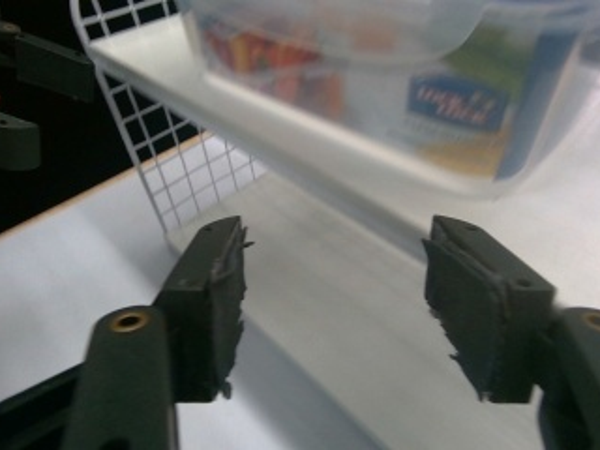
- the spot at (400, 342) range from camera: 304 mm.
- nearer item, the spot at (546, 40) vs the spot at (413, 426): The spot at (546, 40).
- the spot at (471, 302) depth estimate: 83 mm.
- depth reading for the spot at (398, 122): 139 mm.
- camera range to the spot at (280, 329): 322 mm.
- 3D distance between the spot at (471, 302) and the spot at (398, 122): 76 mm.
